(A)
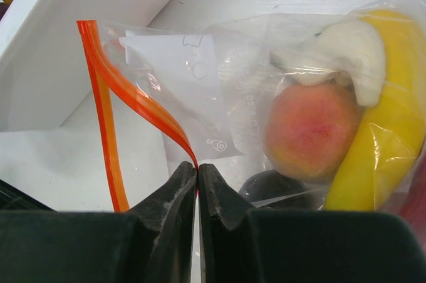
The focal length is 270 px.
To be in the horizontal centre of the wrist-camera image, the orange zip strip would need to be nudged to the right.
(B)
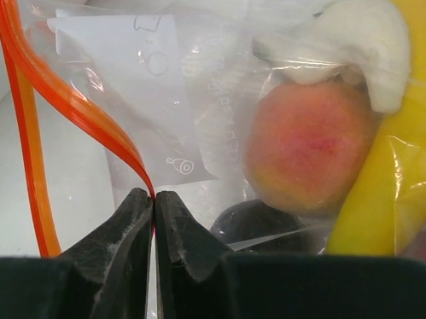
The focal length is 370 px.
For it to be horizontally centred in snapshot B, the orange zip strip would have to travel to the right.
